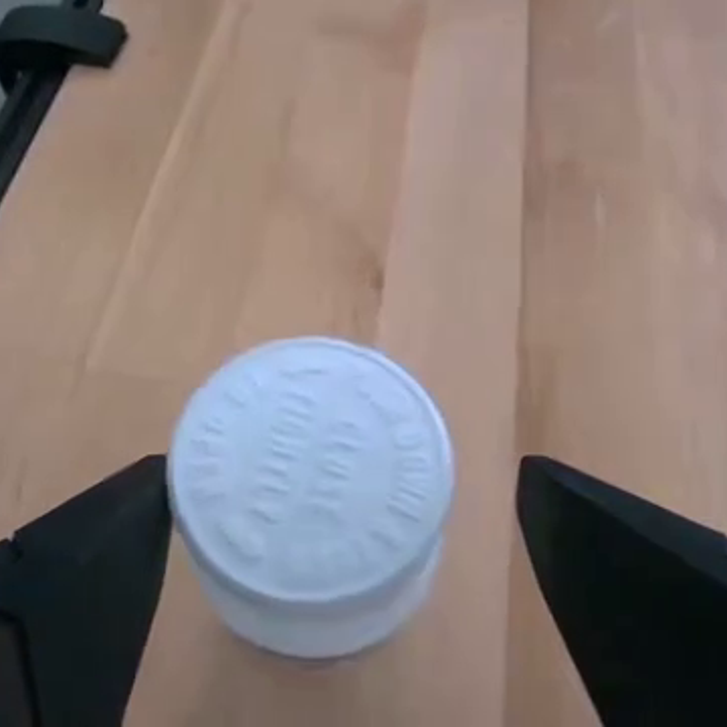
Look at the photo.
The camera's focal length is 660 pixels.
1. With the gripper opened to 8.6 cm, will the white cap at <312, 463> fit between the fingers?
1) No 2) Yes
2) Yes
